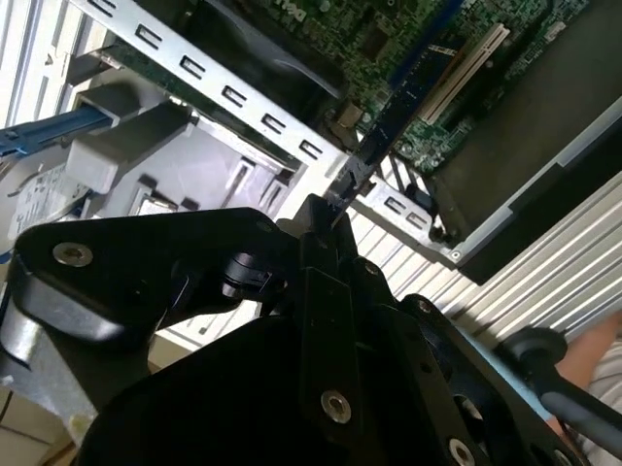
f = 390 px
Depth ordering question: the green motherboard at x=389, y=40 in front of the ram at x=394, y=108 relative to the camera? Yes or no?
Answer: no
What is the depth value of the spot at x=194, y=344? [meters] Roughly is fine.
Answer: 0.51 m
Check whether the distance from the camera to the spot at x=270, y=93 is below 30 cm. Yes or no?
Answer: yes
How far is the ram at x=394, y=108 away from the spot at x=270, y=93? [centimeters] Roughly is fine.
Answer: 8 cm
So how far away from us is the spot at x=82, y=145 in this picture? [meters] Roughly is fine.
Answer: 0.23 m
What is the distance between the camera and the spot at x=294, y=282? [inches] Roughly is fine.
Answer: 4 in
